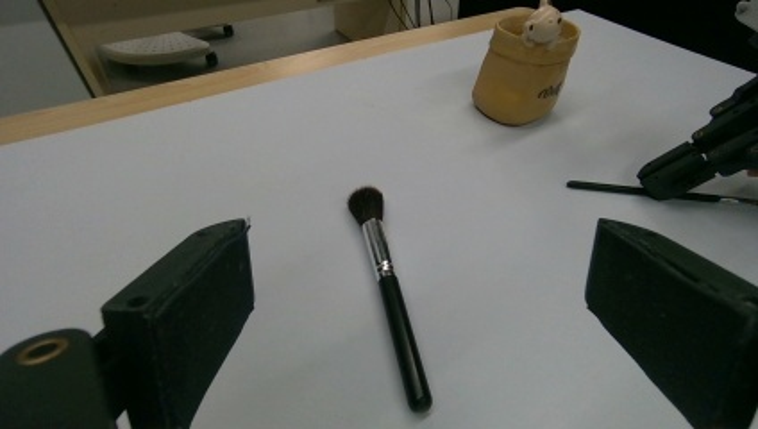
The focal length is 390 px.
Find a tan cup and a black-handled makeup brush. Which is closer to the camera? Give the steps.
Tan cup: pixel (522, 74), depth ≈ 33.2 cm
Black-handled makeup brush: pixel (367, 201), depth ≈ 26.7 cm
Depths: 26.7 < 33.2
Answer: black-handled makeup brush
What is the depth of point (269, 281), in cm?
23.4
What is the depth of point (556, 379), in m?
0.197
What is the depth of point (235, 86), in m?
0.439
